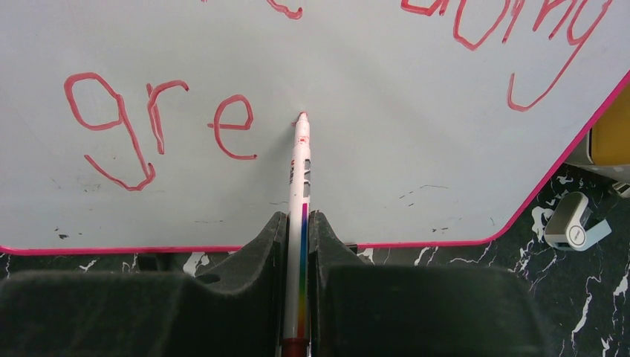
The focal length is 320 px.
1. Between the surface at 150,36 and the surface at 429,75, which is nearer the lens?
Looking at the surface at 429,75 and the surface at 150,36, the camera sits closer to the surface at 150,36.
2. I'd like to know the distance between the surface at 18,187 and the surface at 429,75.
Between the surface at 18,187 and the surface at 429,75, the distance is 25.6 centimeters.
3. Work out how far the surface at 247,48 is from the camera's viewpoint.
In camera coordinates, the surface at 247,48 has a depth of 15.9 centimeters.
